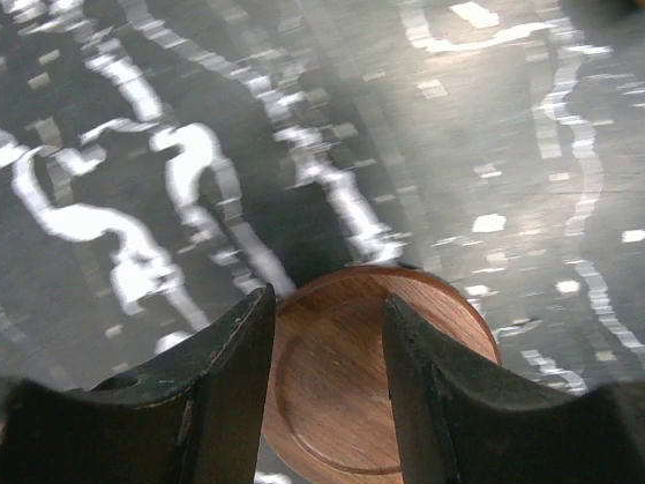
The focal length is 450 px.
Input: please estimate depth for the spot at (556, 67)
Tell me briefly.
Output: About 13.6 cm from the camera.
Input: please estimate depth for the spot at (517, 158)
Tell me briefly.
Output: About 14.3 cm from the camera.
Input: please estimate depth for the spot at (130, 139)
Tell me briefly.
Output: About 14.9 cm from the camera.
Input: please estimate depth for the spot at (102, 342)
Tell me briefly.
Output: About 16.8 cm from the camera.
